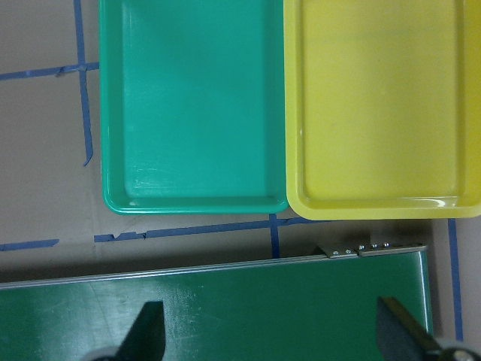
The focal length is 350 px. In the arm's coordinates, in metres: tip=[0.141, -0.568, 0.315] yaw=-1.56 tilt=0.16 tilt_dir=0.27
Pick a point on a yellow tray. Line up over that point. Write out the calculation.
Yellow tray: at (383, 74)
Spot straight below the gripper: (261, 232)
Offset right in the image ≈ 0.165 m
Offset up in the image ≈ 0.207 m
Image right, in the arm's axes = (cos(yaw), sin(yaw)) = (cos(-1.56), sin(-1.56)) = (0.011, -1.000)
Image up, in the arm's axes = (-sin(yaw), cos(yaw)) = (1.000, 0.011)
Move = offset right × image right + offset up × image up = 0.165 × (0.011, -1.000) + 0.207 × (1.000, 0.011) = (0.209, -0.163) m
Goal = tip + move = (0.141, -0.568) + (0.209, -0.163) = (0.350, -0.731) m
Distance to move = √(0.209² + (-0.163)²) = 0.265 m
Lined up before the move (within 0.02 m)? 0.265 ≥ 0.02, so no
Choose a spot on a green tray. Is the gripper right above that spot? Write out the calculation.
Green tray: at (192, 68)
Spot straight below the gripper: (261, 232)
Offset right in the image ≈ -0.088 m
Offset up in the image ≈ 0.225 m
Image right, in the arm's axes = (cos(yaw), sin(yaw)) = (cos(-1.56), sin(-1.56)) = (0.011, -1.000)
Image up, in the arm's axes = (-sin(yaw), cos(yaw)) = (1.000, 0.011)
Move = offset right × image right + offset up × image up = -0.088 × (0.011, -1.000) + 0.225 × (1.000, 0.011) = (0.224, 0.090) m
Goal = tip + move = (0.141, -0.568) + (0.224, 0.090) = (0.365, -0.478) m
Distance to move = √(0.224² + 0.090²) = 0.241 m
Lined up (within 0.02 m)? 0.241 ≥ 0.02, so no
